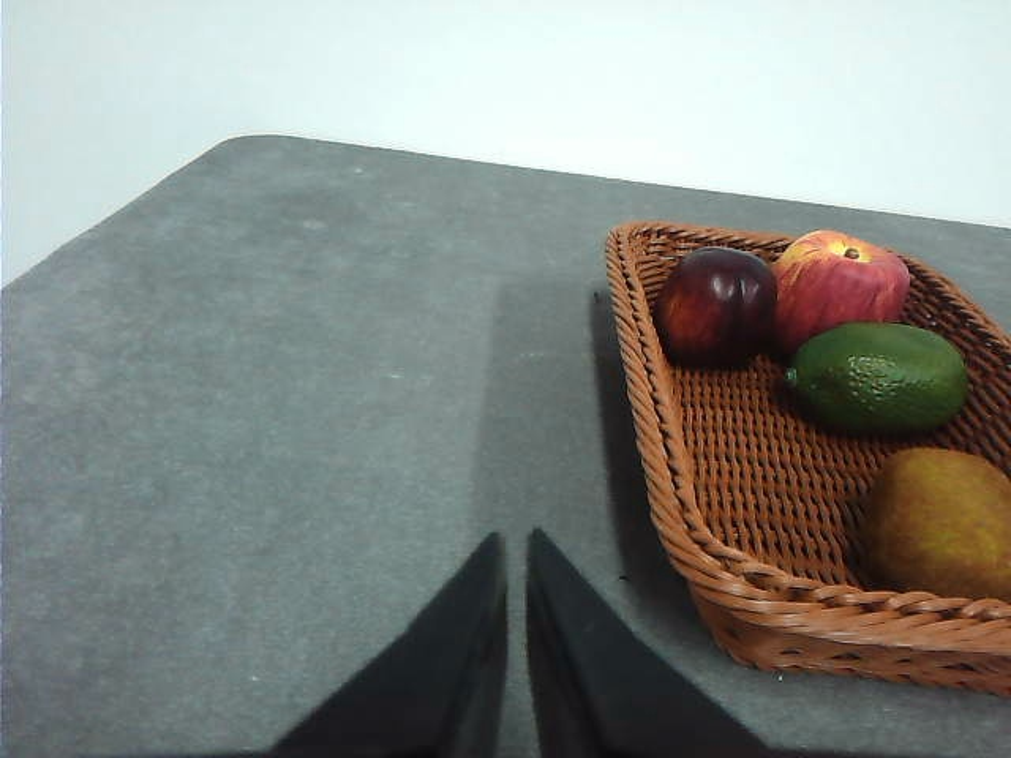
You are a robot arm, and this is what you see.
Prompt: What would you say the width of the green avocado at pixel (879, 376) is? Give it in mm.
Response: roughly 53 mm

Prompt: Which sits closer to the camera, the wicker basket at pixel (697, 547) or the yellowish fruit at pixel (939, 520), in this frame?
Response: the wicker basket

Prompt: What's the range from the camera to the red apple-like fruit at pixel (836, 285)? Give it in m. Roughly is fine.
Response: roughly 0.37 m

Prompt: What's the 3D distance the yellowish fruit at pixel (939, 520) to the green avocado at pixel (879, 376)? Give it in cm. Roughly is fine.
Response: roughly 10 cm

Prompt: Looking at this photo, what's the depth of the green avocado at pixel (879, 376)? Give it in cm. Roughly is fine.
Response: roughly 33 cm

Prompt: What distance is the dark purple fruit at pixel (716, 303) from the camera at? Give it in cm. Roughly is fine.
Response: roughly 37 cm

